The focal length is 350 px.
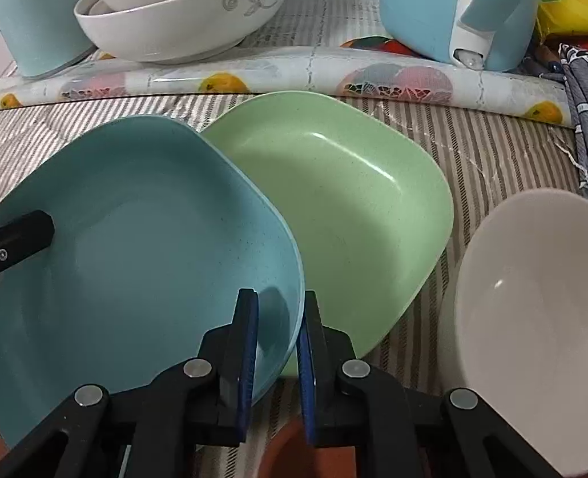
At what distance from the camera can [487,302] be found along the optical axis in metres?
0.17

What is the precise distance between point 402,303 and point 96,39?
11.01 inches

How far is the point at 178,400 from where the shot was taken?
2.59 inches

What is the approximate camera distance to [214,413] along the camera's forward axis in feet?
0.22

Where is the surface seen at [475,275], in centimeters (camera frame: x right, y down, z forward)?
(6.9, 1.5, 12.0)

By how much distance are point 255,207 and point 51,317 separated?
11.5cm

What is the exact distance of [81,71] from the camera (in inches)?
10.11

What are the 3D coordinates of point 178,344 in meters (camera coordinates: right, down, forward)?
(-0.046, 0.043, 0.132)

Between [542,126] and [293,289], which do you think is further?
[542,126]

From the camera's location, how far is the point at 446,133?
0.22m

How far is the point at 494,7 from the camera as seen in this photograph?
15.3 centimetres

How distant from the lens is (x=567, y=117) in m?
0.20

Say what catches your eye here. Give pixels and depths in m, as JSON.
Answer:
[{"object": "green plate", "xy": [349, 216], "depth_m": 0.193}]

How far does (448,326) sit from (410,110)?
0.17 m

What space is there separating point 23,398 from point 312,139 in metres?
0.21

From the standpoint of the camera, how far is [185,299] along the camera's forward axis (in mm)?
137

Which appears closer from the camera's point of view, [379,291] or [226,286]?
[226,286]

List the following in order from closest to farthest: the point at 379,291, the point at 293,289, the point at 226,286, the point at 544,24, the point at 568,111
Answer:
the point at 293,289, the point at 226,286, the point at 379,291, the point at 568,111, the point at 544,24
